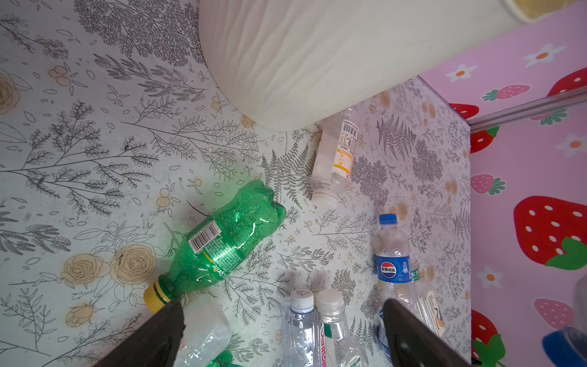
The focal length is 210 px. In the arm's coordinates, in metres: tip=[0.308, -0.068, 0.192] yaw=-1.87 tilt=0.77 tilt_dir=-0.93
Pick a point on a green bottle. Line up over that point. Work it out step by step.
Green bottle: at (219, 243)
Where the gripper would land: (219, 263)
Gap right in the picture ≈ -0.001 m
Gap up in the picture ≈ 0.018 m
Picture right, in the arm's axes = (cos(yaw), sin(yaw)) = (cos(-1.87), sin(-1.87)) = (-0.295, -0.956)
Picture up, in the arm's axes = (-sin(yaw), cos(yaw)) = (0.956, -0.295)
Move = gap right × picture right + gap up × picture up = -0.001 × (-0.295, -0.956) + 0.018 × (0.956, -0.295) = (0.018, -0.004) m
New position = tip + move = (0.308, -0.068) + (0.018, -0.004) = (0.326, -0.072) m
Length of the move = √(0.018² + (-0.004)²) = 0.018 m
Lined up before the move (within 0.02 m)? 0.018 < 0.02, so yes
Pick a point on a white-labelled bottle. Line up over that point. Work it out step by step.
White-labelled bottle: at (337, 148)
Where the gripper would land: (219, 263)
Gap right in the picture ≈ 0.167 m
Gap up in the picture ≈ 0.140 m
Picture right, in the arm's axes = (cos(yaw), sin(yaw)) = (cos(-1.87), sin(-1.87)) = (-0.295, -0.956)
Picture up, in the arm's axes = (-sin(yaw), cos(yaw)) = (0.956, -0.295)
Move = gap right × picture right + gap up × picture up = 0.167 × (-0.295, -0.956) + 0.140 × (0.956, -0.295) = (0.085, -0.201) m
New position = tip + move = (0.308, -0.068) + (0.085, -0.201) = (0.393, -0.269) m
Length of the move = √(0.085² + (-0.201)²) = 0.218 m
Lined up before the move (within 0.02 m)? 0.218 ≥ 0.02, so no
